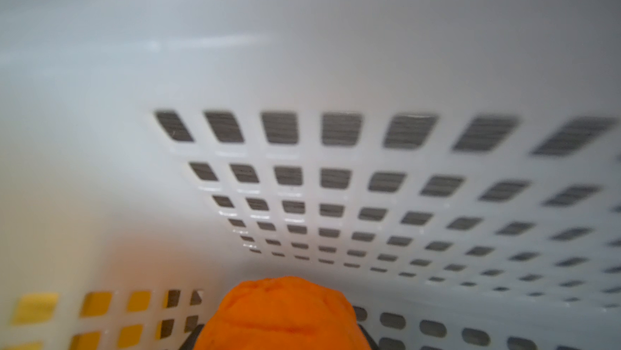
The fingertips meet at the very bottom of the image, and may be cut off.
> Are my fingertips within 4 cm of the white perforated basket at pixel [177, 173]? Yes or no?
No.
